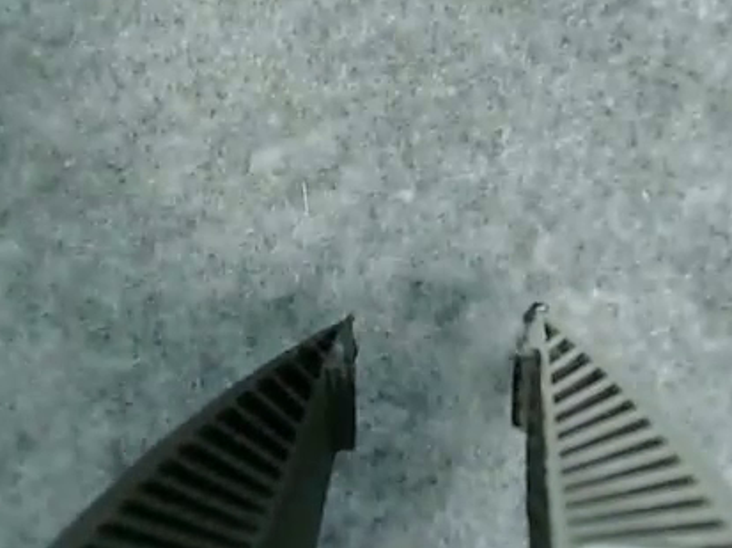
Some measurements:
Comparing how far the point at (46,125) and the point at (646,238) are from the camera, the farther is the point at (46,125).
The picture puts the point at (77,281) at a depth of 150 millimeters.
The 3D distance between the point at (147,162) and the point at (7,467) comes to 62 millimeters.
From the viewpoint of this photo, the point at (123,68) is 148 millimeters away.
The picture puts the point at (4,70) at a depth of 154 millimeters.
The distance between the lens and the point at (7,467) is 154 millimeters.
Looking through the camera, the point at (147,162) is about 147 millimeters away.
